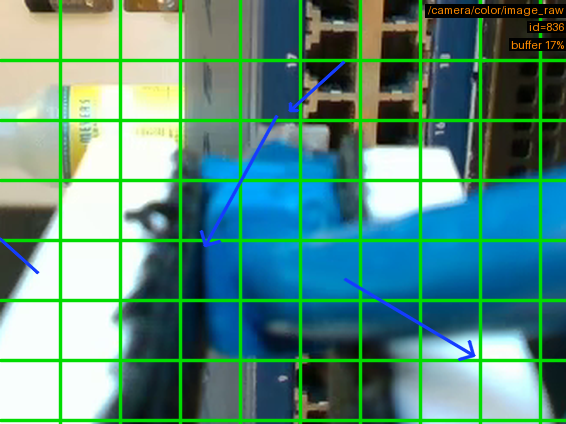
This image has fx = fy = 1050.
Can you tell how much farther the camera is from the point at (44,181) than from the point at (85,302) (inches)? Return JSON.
{"answer_in": 24.3}
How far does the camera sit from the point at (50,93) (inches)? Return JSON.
{"answer_in": 27.1}
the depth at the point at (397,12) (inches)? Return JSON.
{"answer_in": 8.2}
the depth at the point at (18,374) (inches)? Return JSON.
{"answer_in": 2.8}
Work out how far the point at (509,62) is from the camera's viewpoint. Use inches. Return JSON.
{"answer_in": 8.0}
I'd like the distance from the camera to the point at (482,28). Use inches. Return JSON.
{"answer_in": 8.1}
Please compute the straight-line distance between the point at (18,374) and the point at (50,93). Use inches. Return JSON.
{"answer_in": 25.1}
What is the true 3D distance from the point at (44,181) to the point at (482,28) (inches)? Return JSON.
{"answer_in": 20.8}
